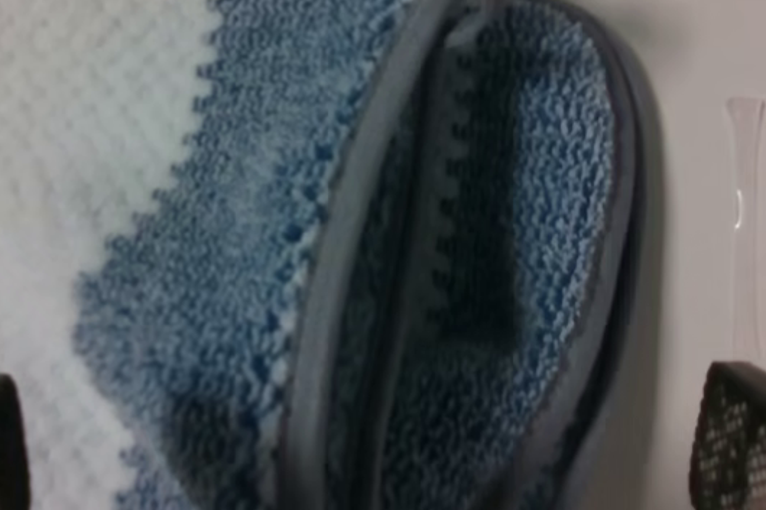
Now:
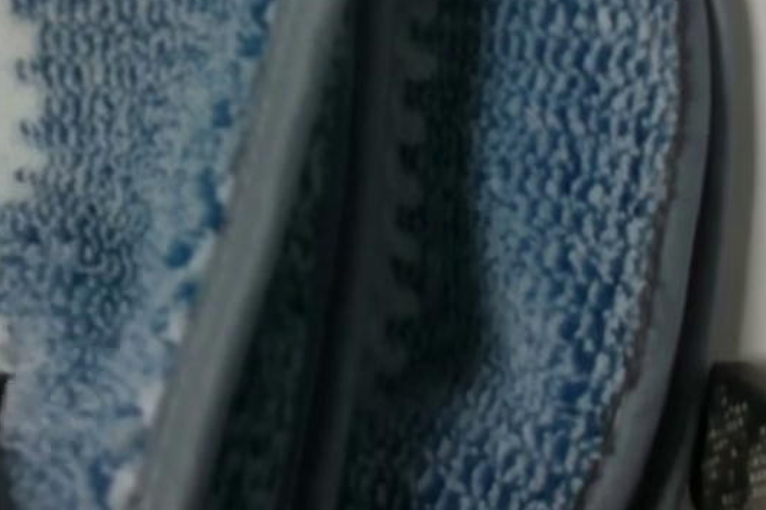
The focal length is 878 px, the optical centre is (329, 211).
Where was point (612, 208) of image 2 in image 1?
[569, 232]
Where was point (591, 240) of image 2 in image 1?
[556, 249]
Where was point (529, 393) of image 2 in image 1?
[518, 338]
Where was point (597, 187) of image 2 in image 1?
[561, 219]
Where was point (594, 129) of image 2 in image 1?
[559, 186]
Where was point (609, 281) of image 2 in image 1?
[566, 272]
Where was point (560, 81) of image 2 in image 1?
[540, 161]
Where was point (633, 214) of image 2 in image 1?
[582, 236]
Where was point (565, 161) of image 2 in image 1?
[543, 204]
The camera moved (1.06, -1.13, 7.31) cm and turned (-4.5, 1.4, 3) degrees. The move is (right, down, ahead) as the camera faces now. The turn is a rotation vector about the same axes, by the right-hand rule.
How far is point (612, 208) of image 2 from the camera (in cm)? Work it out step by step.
Same point in image 1: (569, 232)
Lens distortion: small
Corrected for the turn = (569, 232) rotated by (4.5, -1.4, -3) degrees = (545, 151)
Shift in x = 545 - 612 = -67 px
Pixels from centre = 545 - 329 = 216 px
Depth = (focal length * move right - pixels from centre * move ahead) / shift = (878 * 1.06 - 216 * 7.31) / (-67) = (930.68 - 1578.96) / (-67) = -648.28 / (-67) = 9.7 cm
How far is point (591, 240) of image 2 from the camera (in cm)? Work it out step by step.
Same point in image 1: (556, 249)
Lens distortion: small
Corrected for the turn = (556, 249) rotated by (4.5, -1.4, -3) degrees = (533, 169)
Shift in y = 169 - 240 = -71 px
Pixels from centre = 169 - 211 = -42 px
Depth = (focal length * move down - pixels from centre * move ahead) / shift = (878 * (-1.13) - (-42) * 7.31) / (-71) = (-992.14 - (-307.02)) / (-71) = -685.12 / (-71) = 9.6 cm
